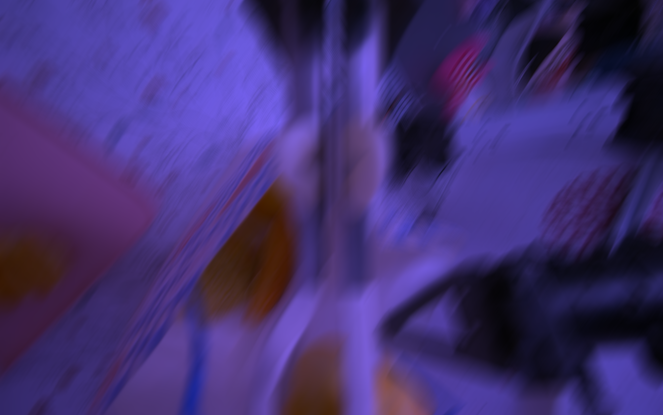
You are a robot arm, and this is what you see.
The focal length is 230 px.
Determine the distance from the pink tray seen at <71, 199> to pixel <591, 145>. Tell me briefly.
They're about 0.652m apart.
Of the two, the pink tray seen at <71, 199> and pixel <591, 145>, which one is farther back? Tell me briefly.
Pixel <591, 145> is more distant.
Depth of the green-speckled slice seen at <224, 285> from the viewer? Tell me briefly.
It's about 0.284m away.
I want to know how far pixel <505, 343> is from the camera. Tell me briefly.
Maybe 0.143m.
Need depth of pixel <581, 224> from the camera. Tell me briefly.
About 0.491m from the camera.
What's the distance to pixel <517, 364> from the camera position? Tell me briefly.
Roughly 0.129m.
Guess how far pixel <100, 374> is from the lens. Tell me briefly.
It's roughly 0.309m from the lens.
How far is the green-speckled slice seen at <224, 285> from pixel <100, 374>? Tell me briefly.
0.216m
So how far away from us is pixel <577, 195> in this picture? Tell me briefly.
That's 0.519m.
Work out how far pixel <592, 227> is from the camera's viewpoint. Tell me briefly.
Roughly 0.477m from the viewpoint.
